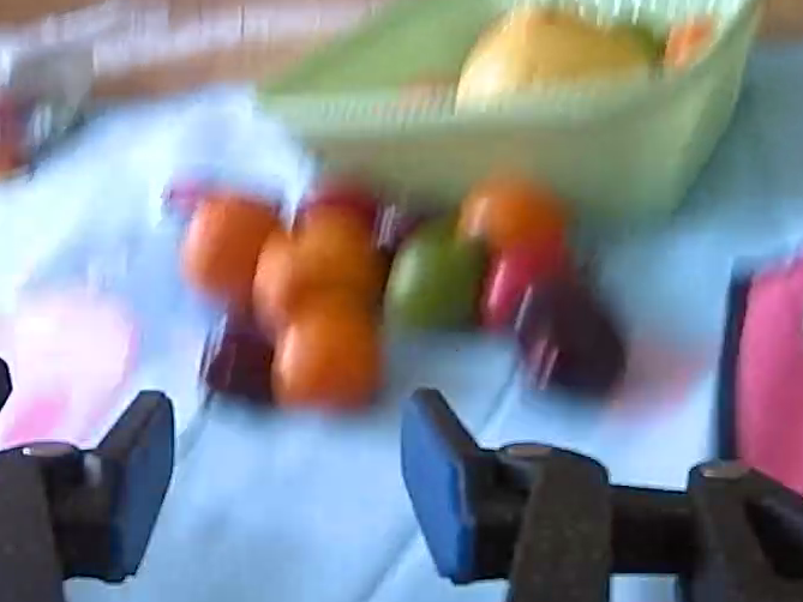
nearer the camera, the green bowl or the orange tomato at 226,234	green bowl
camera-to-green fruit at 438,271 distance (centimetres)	23.3
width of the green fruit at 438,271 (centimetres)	2.5
